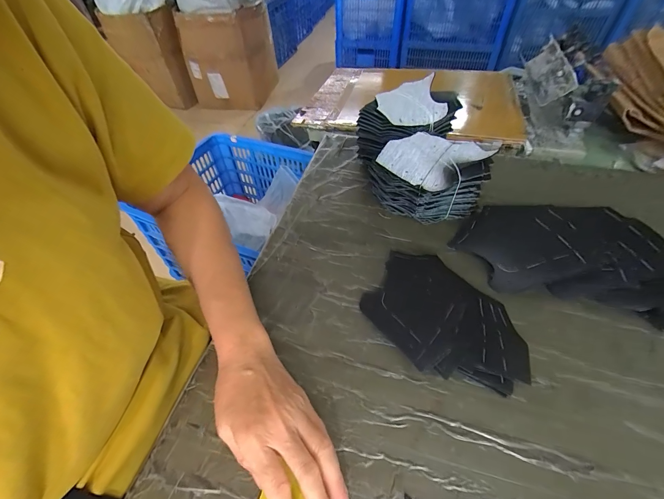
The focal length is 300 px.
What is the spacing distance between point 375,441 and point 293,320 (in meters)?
0.15

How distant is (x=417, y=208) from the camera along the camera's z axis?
1.386 ft

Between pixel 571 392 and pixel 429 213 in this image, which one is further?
pixel 429 213

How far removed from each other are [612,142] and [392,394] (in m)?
0.72

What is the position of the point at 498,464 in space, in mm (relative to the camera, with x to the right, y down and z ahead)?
(146, 188, 265)

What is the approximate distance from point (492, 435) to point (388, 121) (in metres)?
0.40

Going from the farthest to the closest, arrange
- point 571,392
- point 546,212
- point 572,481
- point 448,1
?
point 448,1, point 546,212, point 571,392, point 572,481

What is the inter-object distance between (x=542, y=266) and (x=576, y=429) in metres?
0.17

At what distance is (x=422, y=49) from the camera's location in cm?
207.6

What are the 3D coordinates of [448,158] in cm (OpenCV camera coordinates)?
(15.3, -11.9, 39.9)

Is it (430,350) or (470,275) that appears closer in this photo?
(430,350)

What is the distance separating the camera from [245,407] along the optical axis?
250 mm

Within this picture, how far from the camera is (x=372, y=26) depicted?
6.677 ft

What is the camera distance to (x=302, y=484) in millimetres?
225

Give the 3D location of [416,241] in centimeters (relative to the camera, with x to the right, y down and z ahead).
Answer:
(11.9, -1.1, 42.7)

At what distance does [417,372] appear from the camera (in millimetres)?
314

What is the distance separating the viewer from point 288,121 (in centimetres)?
113.5

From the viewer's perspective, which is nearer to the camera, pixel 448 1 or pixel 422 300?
pixel 422 300

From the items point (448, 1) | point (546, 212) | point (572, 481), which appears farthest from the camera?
point (448, 1)

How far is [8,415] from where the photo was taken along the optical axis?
6.56 inches

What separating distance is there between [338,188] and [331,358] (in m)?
0.28

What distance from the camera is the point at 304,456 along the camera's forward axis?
23.3 cm

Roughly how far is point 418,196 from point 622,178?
0.36 m
